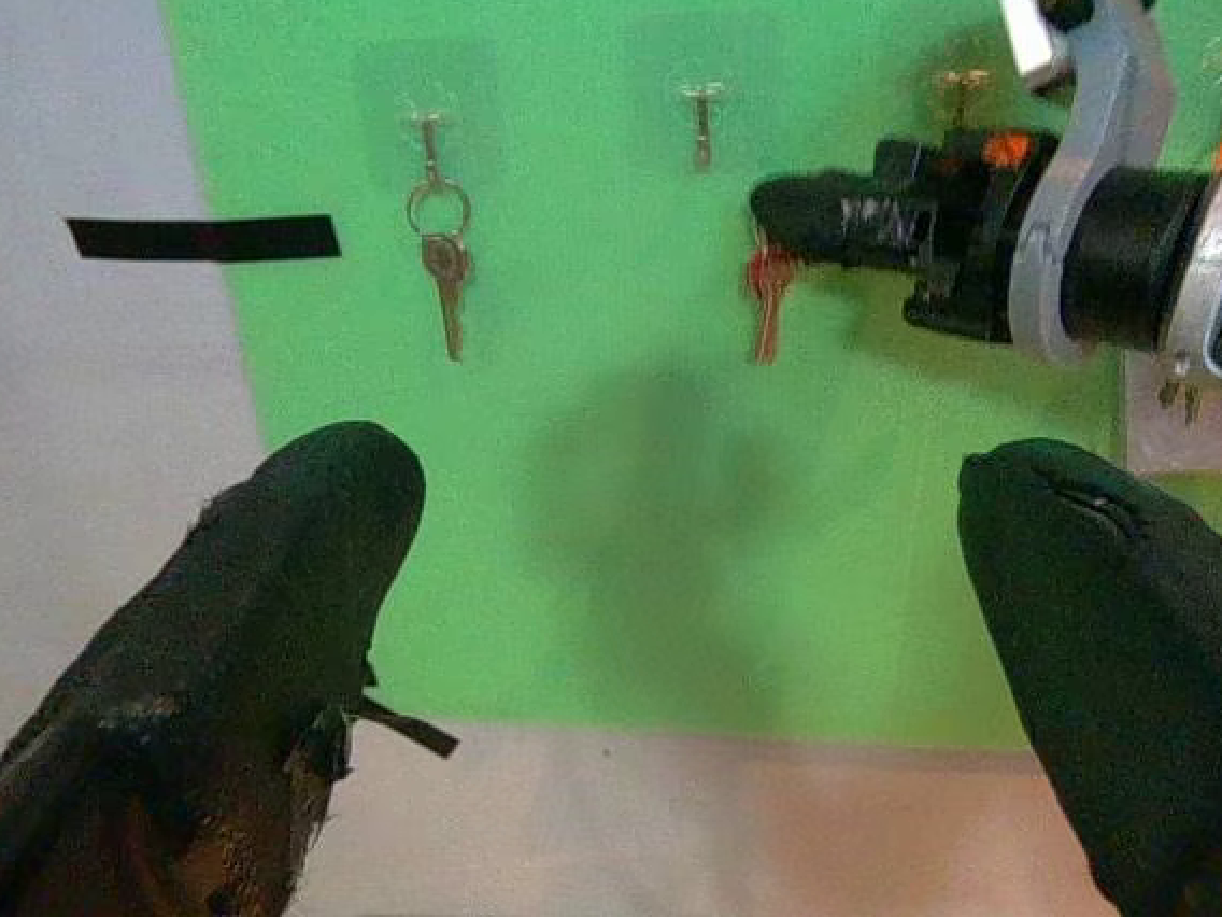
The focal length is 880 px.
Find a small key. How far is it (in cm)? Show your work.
Location: (444, 255)
Edges: (446, 233), (446, 345)
Size in pixels = 345 - 233 = 112 px
Real size ~ 4.6 cm
Distance = focal length * real size / size in pixels = 880 * 4.6 / 112 = 36.1 cm
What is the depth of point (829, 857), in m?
0.465
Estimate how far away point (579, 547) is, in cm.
39.0
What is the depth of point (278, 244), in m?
0.338
